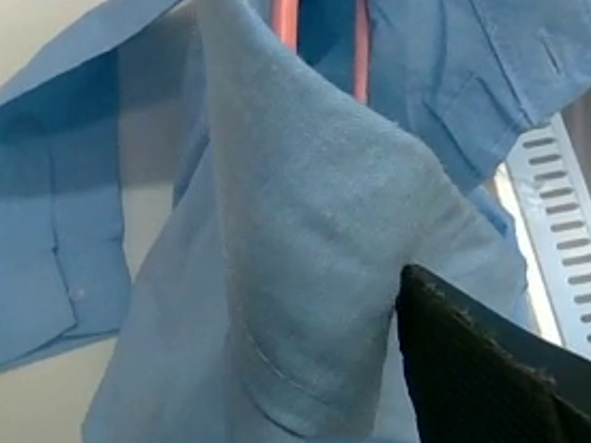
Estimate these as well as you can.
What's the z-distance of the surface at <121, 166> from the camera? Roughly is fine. 55 cm.
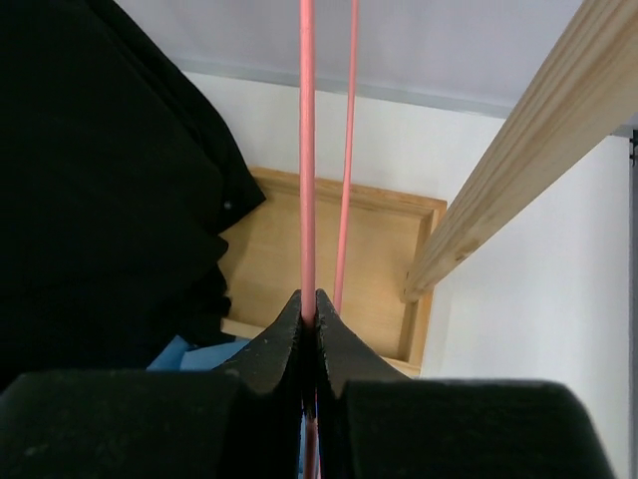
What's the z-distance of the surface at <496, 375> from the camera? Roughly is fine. 51 cm.
